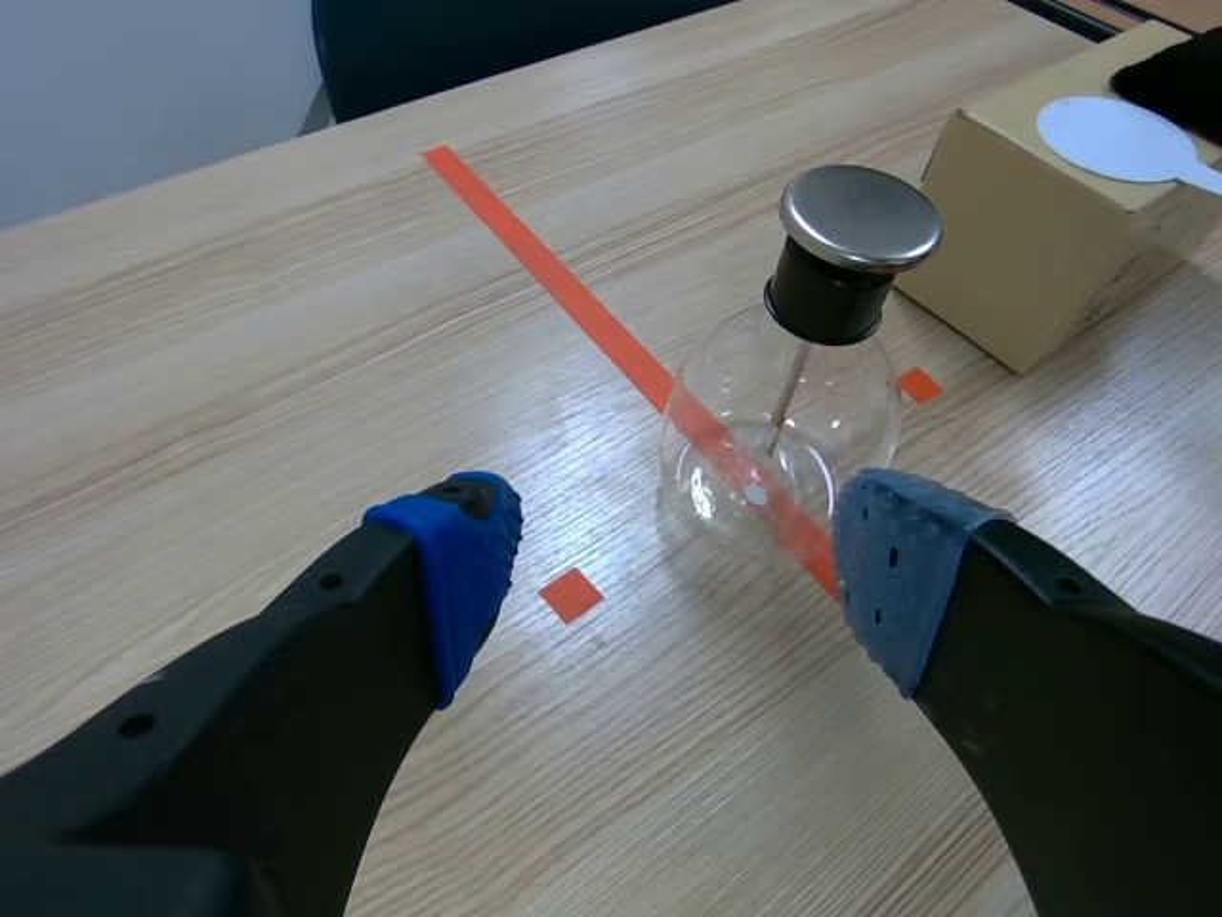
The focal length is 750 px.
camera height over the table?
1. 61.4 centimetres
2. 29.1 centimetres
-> 2
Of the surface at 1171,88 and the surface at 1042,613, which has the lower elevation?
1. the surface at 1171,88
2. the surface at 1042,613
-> 1
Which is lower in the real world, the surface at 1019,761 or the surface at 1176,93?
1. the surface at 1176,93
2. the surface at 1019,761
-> 1
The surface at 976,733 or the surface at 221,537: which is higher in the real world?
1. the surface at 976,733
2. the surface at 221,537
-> 1
